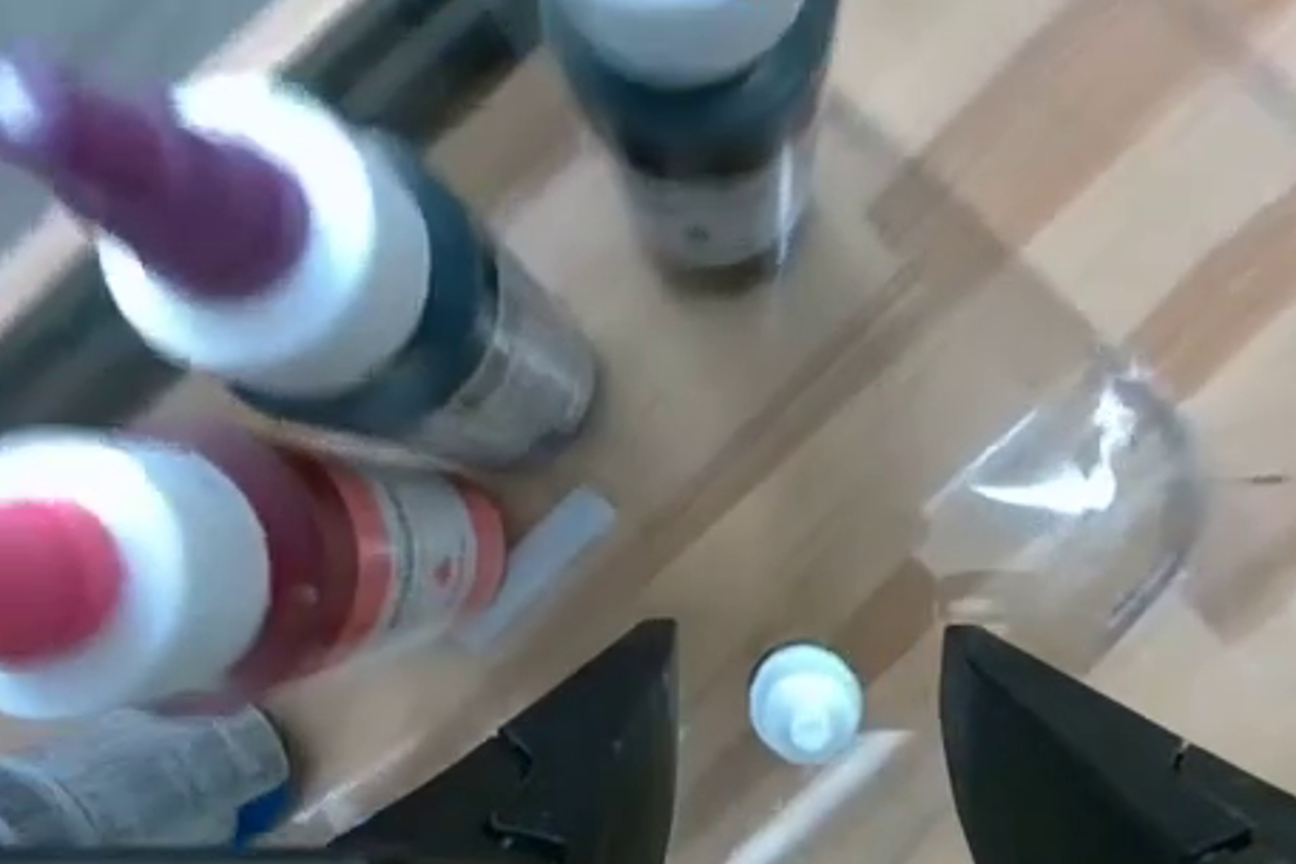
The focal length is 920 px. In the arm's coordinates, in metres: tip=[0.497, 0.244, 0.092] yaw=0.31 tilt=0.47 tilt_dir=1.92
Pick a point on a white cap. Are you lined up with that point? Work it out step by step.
White cap: pixel (802, 689)
Going straight down, the gripper lands at: (812, 659)
Offset right in the image: about -0.002 m
Offset up in the image: about -0.005 m
Image right, in the arm's axes = (cos(yaw), sin(yaw)) = (cos(0.31), sin(0.31)) = (0.952, 0.305)
Image up, in the arm's axes = (-sin(yaw), cos(yaw)) = (-0.305, 0.952)
Move = offset right * image right + offset up * image up = -0.002 * (0.952, 0.305) + (-0.005) * (-0.305, 0.952) = (0.000, -0.005) m
Goal = tip + move = (0.497, 0.244) + (0.000, -0.005) = (0.497, 0.239) m
Distance to move = sqrt(0.000^2 + (-0.005)^2) = 0.005 m
Lined up (within 0.02 m)? 0.005 < 0.02, so yes
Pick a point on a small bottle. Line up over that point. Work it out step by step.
Small bottle: pixel (311, 277)
Going straight down, the gripper lands at: (812, 659)
Offset right in the image: about -0.050 m
Offset up in the image: about 0.038 m
Image right, in the arm's axes = (cos(yaw), sin(yaw)) = (cos(0.31), sin(0.31)) = (0.952, 0.305)
Image up, in the arm's axes = (-sin(yaw), cos(yaw)) = (-0.305, 0.952)
Move = offset right * image right + offset up * image up = -0.050 * (0.952, 0.305) + 0.038 * (-0.305, 0.952) = (-0.059, 0.021) m
Goal = tip + move = (0.497, 0.244) + (-0.059, 0.021) = (0.438, 0.265) m
Distance to move = sqrt((-0.059)^2 + 0.021^2) = 0.063 m
Lined up already (within 0.02 m)? 0.063 >= 0.02, so no
